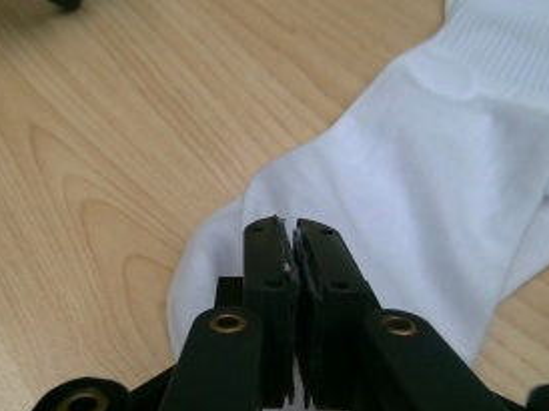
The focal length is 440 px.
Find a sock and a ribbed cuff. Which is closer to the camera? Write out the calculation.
Sock: at (469, 173), depth: about 16.4 cm
Ribbed cuff: at (531, 43), depth: about 20.7 cm
Compare the depths: 16.4 < 20.7
Answer: sock
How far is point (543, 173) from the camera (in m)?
0.162
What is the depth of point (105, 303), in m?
0.142
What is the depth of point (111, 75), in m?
0.194
